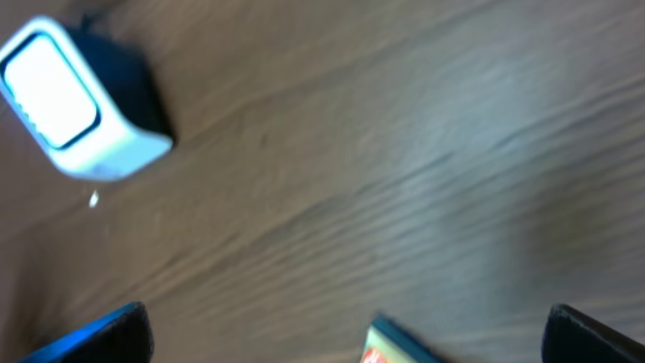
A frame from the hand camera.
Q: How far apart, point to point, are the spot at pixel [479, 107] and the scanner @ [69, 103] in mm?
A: 320 mm.
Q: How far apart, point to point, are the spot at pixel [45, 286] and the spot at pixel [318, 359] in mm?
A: 353 mm.
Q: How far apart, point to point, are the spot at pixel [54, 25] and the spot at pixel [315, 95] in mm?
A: 209 mm.
